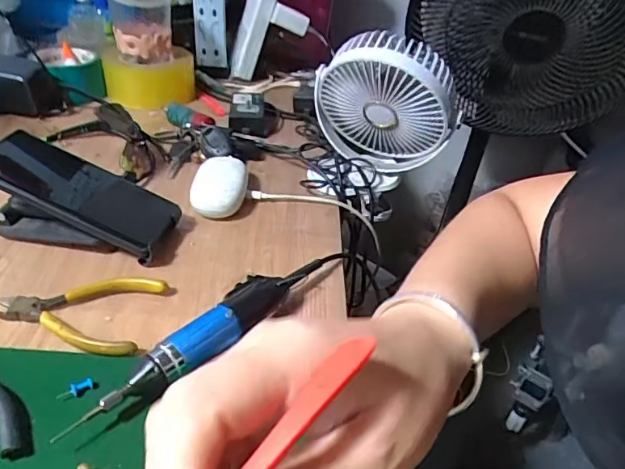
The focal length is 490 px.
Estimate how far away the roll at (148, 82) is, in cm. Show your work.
Edges: (104, 78), (195, 78)
True span across the view ≈ 14.2 cm
Apparent span = 195 − 104 = 91 px
Depth = focal length × true span / apparent span = 490 × 14.2 / 91 = 76.5 cm
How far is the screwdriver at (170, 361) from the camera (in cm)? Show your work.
Edges: (52, 443), (297, 270)
True span across the view ≈ 22.1 cm
Apparent span = √((297 − 52)² + (443 − 270)²) = 300 px
Depth = focal length × true span / apparent span = 490 × 22.1 / 300 = 36.1 cm
